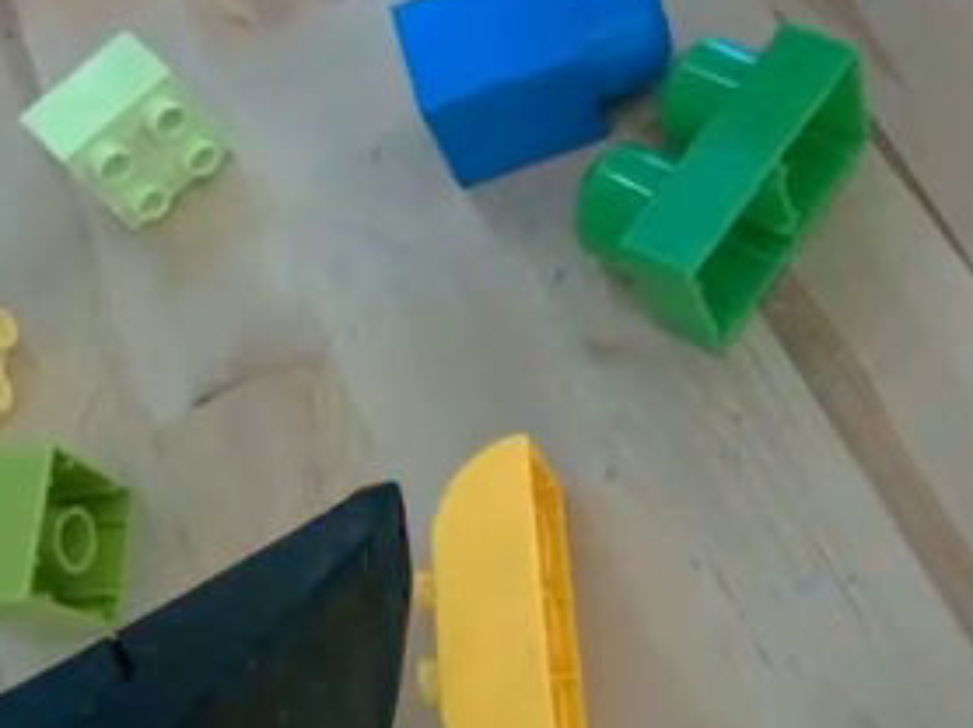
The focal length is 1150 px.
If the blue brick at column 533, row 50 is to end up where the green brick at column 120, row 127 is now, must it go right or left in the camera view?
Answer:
left
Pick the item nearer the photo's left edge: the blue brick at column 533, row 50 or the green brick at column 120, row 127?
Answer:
the green brick
